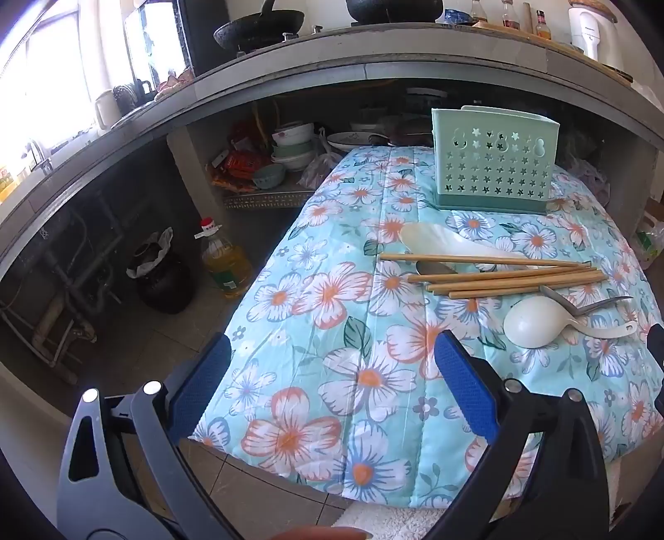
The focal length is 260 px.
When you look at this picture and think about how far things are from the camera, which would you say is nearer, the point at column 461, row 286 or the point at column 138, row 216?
The point at column 461, row 286.
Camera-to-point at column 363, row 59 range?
~36.1 centimeters.
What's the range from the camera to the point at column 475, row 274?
~21.9 centimeters.
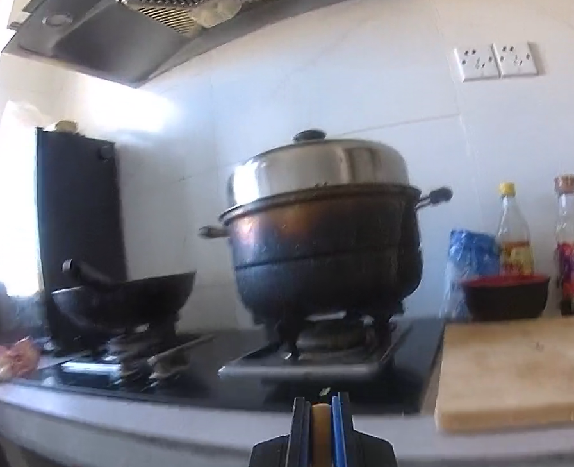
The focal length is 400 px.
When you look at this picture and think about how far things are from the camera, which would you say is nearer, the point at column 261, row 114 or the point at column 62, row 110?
The point at column 261, row 114.
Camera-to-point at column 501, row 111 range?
~71.0 centimeters.
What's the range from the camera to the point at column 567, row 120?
~64.4 centimeters.
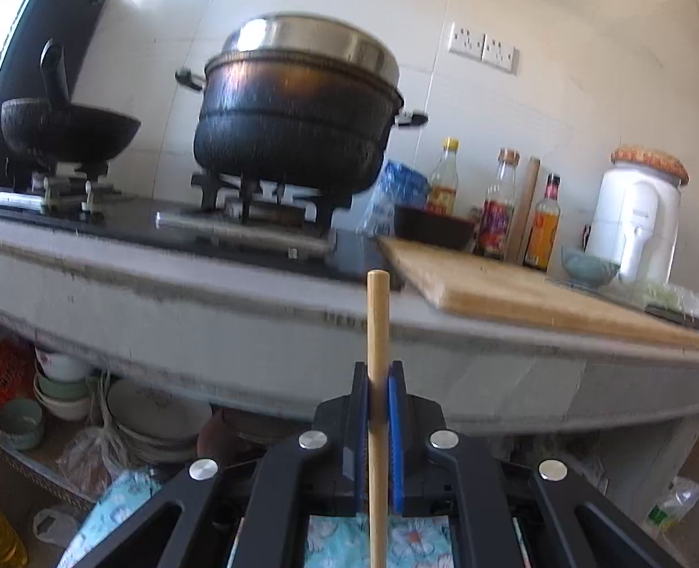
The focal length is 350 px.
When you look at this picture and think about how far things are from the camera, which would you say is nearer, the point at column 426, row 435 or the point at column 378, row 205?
The point at column 426, row 435.
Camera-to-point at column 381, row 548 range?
~10.3 centimeters.
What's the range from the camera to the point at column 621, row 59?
~67.3 centimeters.
